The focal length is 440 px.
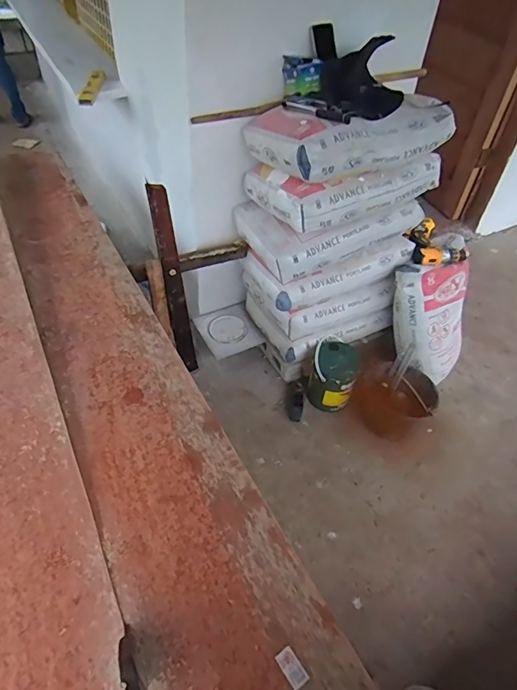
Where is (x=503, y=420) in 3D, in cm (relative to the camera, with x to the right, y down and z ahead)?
(92.6, 28.6, 168.0)

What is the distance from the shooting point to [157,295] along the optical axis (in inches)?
57.66

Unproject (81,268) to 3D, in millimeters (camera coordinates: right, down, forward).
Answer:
(-571, -246, 1431)

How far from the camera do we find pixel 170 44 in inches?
49.64

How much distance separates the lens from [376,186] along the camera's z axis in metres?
1.34

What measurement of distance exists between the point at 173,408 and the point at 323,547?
2.253ft

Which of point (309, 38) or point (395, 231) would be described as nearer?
point (309, 38)

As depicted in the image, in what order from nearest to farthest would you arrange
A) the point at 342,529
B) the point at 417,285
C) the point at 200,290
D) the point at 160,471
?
the point at 160,471
the point at 342,529
the point at 417,285
the point at 200,290

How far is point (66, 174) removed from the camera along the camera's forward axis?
77.23 inches

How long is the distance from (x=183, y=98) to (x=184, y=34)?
0.530ft

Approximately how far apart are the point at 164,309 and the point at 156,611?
93.7 cm

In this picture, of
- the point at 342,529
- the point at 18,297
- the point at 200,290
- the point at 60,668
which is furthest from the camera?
the point at 200,290

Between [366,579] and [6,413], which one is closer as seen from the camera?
[6,413]

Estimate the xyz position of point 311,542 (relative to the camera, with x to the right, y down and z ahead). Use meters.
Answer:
(0.161, 0.604, 1.358)

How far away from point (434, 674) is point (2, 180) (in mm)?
2209

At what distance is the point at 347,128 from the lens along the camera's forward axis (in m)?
1.16

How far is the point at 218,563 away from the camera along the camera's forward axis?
2.583 ft

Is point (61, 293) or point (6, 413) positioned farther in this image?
point (61, 293)

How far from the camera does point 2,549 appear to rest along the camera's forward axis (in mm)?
783

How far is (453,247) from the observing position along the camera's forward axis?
1605mm

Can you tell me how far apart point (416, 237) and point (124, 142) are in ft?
4.52

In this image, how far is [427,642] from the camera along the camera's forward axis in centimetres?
116.9

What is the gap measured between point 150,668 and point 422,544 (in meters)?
0.96
